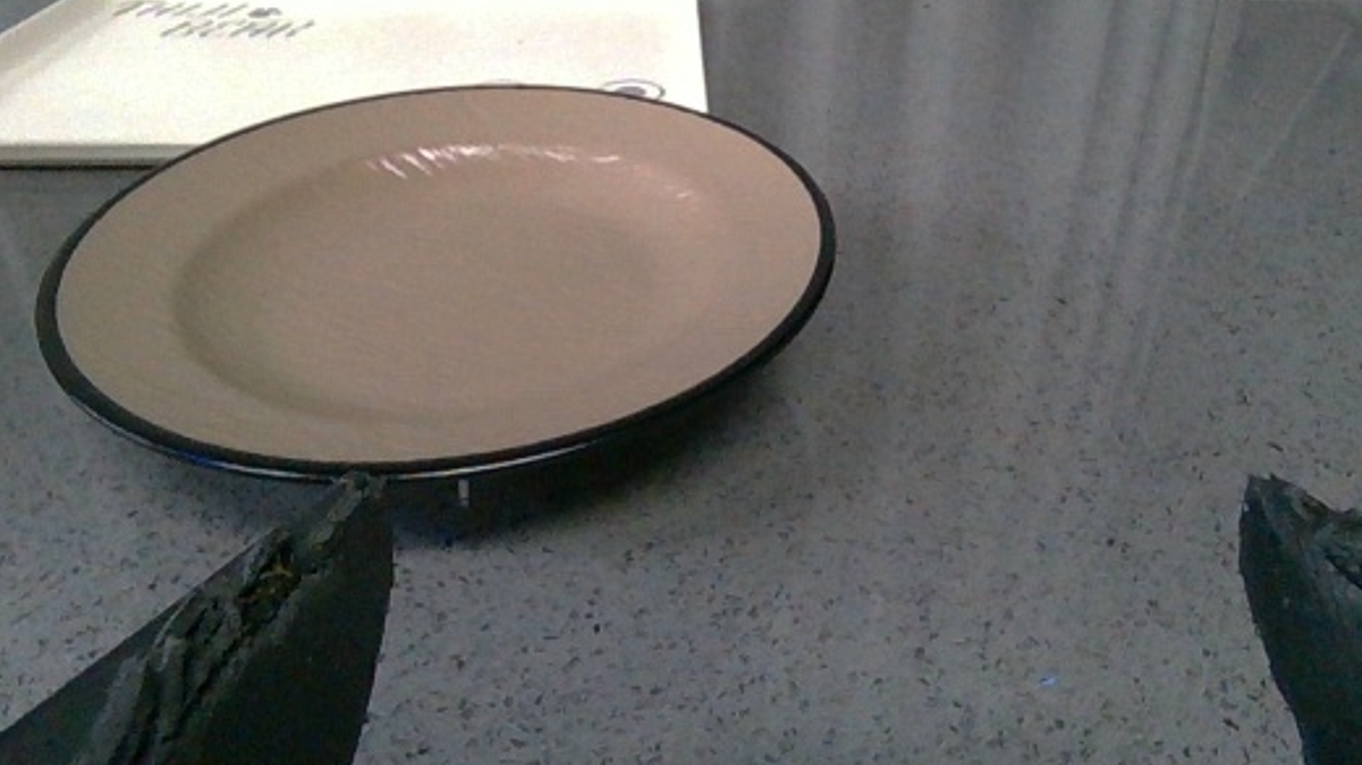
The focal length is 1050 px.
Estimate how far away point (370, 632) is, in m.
0.09
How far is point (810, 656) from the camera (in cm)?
23.6
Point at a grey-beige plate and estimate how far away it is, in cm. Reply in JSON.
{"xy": [438, 284], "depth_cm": 34.1}
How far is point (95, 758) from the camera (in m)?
0.06
